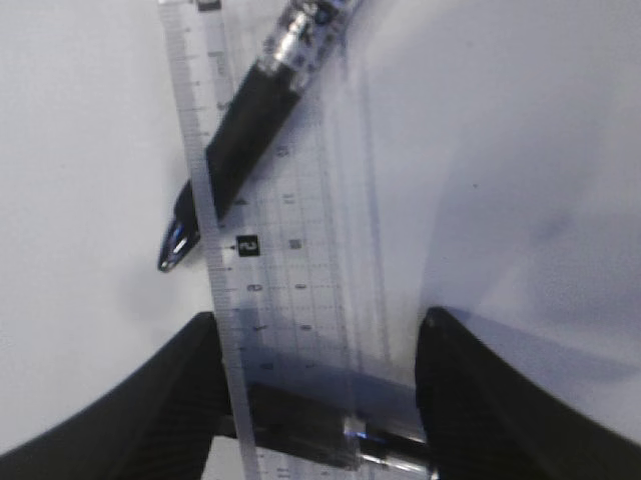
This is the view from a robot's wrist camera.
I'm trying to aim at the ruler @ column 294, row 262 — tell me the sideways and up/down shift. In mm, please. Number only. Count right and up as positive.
-5, 19

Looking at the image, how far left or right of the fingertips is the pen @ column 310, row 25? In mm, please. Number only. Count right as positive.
-1

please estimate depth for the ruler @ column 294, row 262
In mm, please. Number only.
111

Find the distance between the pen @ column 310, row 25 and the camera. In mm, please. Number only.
96

